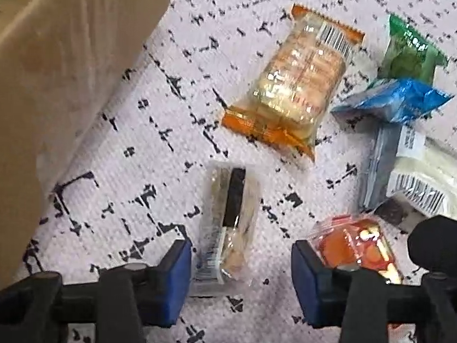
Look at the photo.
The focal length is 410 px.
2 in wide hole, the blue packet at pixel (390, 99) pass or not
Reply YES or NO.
YES
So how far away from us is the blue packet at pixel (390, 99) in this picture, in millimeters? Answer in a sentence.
The blue packet at pixel (390, 99) has a depth from the camera of 201 mm.
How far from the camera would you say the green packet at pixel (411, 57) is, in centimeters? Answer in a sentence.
Along the camera's viewing axis, the green packet at pixel (411, 57) is 23.8 cm out.
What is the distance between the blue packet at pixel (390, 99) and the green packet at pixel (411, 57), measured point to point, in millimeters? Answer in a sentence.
The blue packet at pixel (390, 99) and the green packet at pixel (411, 57) sit about 58 mm from each other.
